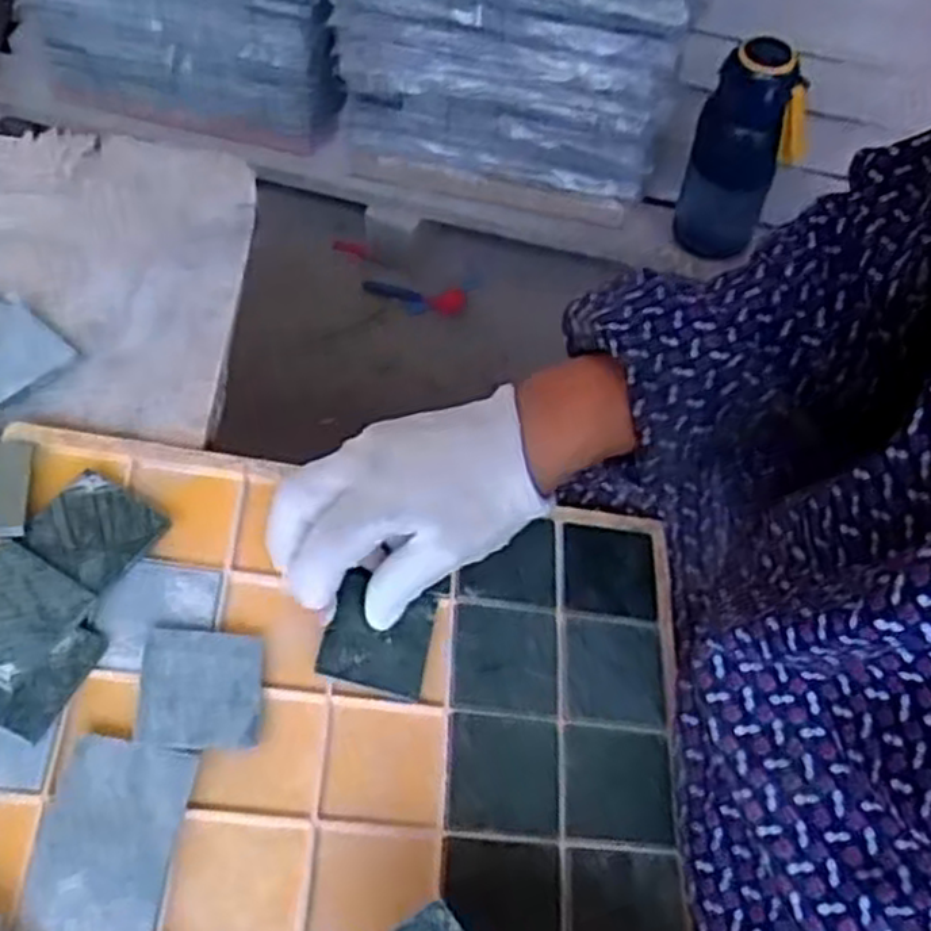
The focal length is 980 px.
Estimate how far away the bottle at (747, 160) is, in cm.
97.2
